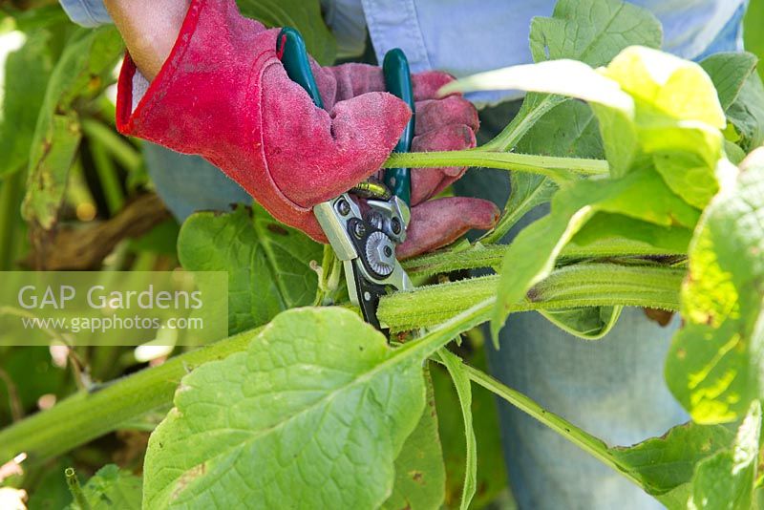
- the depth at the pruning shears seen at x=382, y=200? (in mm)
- around 840 mm
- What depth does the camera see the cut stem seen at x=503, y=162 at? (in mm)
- around 804 mm
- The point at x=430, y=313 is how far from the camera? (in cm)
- around 81.3 cm
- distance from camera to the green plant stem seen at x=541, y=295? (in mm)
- around 775 mm
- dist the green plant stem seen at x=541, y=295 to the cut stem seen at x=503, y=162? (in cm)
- around 8.6 cm
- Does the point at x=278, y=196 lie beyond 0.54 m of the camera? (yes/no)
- yes
